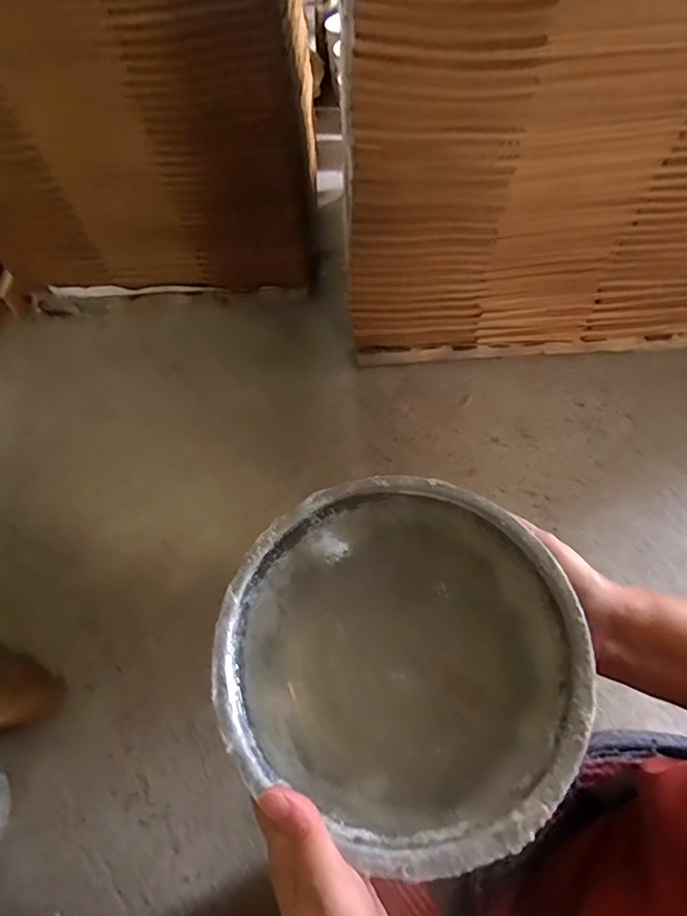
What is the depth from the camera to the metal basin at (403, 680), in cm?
32.7
